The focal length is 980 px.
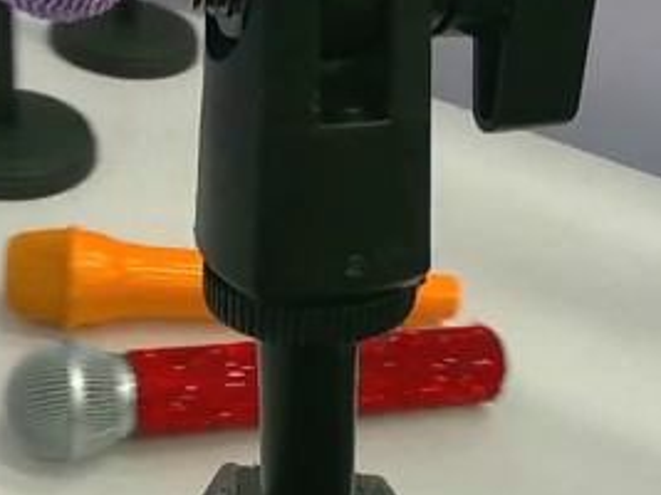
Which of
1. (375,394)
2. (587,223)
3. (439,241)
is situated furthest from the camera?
(587,223)

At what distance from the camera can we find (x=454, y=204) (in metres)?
0.64

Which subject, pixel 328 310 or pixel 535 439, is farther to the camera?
pixel 535 439

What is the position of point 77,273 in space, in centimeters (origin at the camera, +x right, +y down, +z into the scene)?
(-11.7, 1.3, 45.0)

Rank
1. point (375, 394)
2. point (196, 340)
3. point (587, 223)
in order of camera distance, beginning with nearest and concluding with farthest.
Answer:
point (375, 394), point (196, 340), point (587, 223)

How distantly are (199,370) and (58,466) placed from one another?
72mm

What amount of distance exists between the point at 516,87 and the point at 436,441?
37.0cm

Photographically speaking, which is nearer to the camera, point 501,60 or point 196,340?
point 501,60

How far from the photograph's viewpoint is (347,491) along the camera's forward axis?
111mm

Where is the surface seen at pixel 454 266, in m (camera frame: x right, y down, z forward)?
(0.074, 0.012, 0.584)

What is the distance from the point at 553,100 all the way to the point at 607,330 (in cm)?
47.6

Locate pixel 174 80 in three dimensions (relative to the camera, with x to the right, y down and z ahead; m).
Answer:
(-0.111, -0.117, 0.712)

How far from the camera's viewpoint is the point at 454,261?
589mm

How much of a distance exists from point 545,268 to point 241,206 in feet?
1.72

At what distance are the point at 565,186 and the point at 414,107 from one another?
2.041ft

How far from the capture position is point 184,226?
56.6cm

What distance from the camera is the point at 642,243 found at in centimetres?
64.9

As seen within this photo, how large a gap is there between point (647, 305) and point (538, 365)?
107 mm

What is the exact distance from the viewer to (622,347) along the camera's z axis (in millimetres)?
550

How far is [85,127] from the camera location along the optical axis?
2.001ft

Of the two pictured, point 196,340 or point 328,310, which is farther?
point 196,340

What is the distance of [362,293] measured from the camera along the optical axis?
97mm

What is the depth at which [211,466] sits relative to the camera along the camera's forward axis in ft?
1.38
